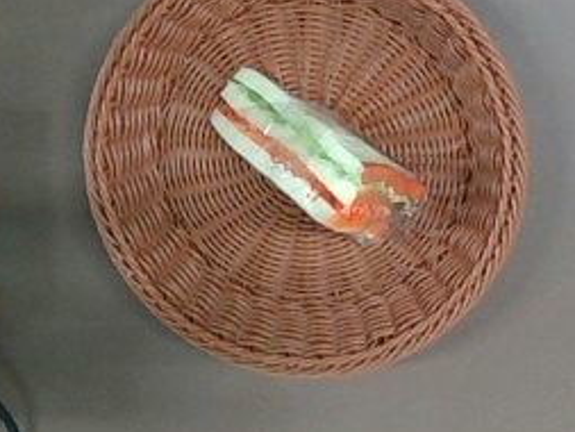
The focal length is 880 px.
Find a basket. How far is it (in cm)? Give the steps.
Location: (337, 19)
Opposite edges: (85, 156), (526, 156)
Span in the image = 526 − 85 = 441 px
Actual span ≈ 28.9 cm
Depth = focal length × actual span ÷ span in the image = 880 × 28.9 ÷ 441 = 57.7 cm
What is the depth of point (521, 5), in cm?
61.5
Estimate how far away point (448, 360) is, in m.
0.661
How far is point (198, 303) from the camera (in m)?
0.611
